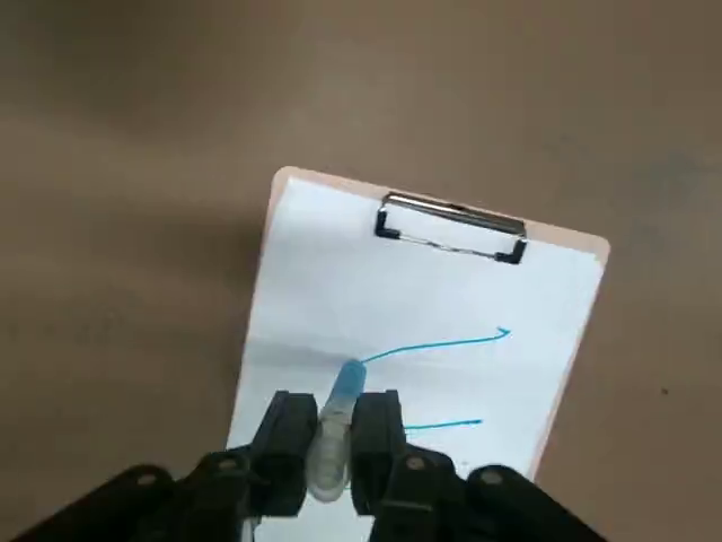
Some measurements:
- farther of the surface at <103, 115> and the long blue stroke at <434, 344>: The long blue stroke at <434, 344>.
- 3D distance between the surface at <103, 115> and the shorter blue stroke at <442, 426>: 280 mm.
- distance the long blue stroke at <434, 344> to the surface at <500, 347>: 45 mm.
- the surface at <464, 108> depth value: 260 mm.
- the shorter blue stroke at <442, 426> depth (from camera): 298 mm.
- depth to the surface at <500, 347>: 290 mm.
